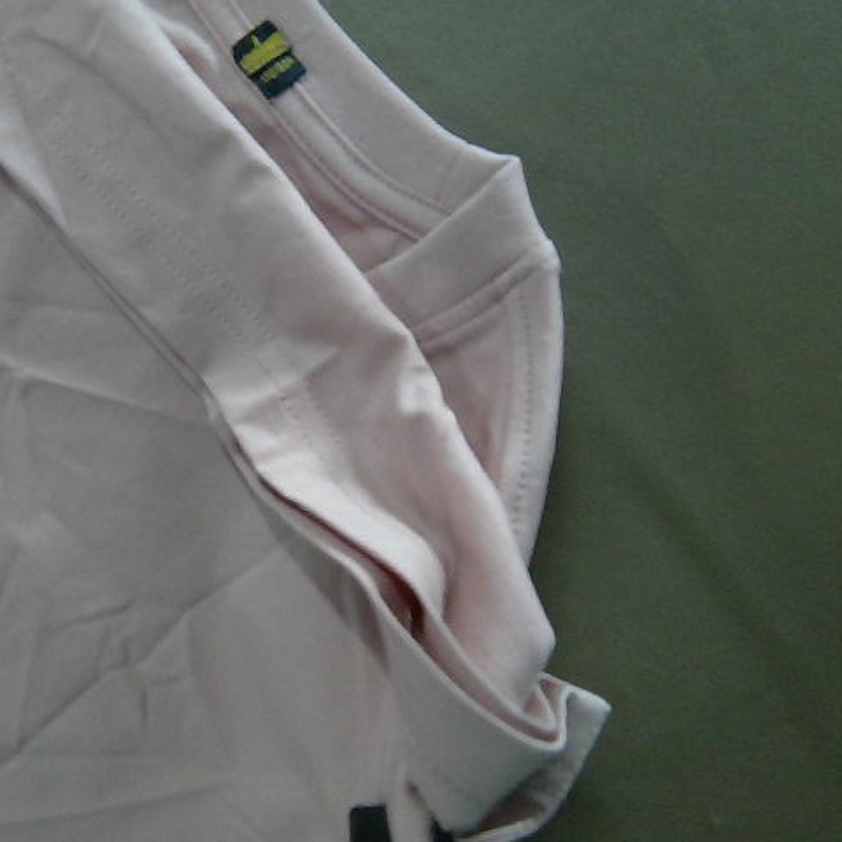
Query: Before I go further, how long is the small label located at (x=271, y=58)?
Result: I'd guess 1.7 cm.
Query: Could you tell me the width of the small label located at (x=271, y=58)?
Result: 1.2 cm or so.
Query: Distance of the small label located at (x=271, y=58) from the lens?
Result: I'd say 19.3 cm.
